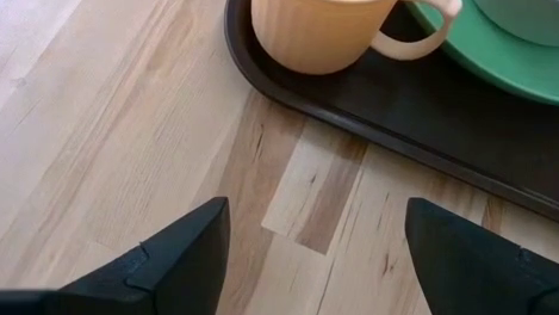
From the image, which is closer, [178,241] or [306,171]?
[178,241]

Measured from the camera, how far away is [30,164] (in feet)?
0.778

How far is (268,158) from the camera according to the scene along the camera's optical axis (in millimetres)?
251

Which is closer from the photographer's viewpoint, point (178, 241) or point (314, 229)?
point (178, 241)

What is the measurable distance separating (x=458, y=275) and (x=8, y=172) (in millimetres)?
253

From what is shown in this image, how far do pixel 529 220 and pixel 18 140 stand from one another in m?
0.334

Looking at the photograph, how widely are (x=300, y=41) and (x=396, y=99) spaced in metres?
0.088

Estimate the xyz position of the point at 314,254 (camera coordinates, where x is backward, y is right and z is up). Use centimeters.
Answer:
(-23.7, 2.1, -5.9)

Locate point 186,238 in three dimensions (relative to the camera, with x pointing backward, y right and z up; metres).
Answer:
(-0.079, -0.019, -0.016)

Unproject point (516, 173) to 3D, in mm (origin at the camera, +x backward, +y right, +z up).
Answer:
(-260, 163, -11)

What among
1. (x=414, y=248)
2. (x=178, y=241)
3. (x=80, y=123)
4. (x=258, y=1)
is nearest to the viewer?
(x=178, y=241)

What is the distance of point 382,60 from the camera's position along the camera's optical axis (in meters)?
0.274

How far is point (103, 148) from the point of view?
0.799ft

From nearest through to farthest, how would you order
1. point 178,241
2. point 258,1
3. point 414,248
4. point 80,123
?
point 178,241 → point 414,248 → point 258,1 → point 80,123

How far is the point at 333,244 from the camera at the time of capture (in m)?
0.240

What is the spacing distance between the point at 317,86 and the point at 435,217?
0.185 m

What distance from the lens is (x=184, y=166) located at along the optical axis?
0.803 feet

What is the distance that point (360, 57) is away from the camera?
0.894ft

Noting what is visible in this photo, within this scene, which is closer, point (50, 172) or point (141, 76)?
point (50, 172)

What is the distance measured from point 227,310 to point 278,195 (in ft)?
0.243

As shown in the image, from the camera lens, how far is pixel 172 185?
241 millimetres

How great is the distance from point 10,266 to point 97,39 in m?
0.150

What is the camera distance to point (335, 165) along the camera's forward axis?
0.833 feet
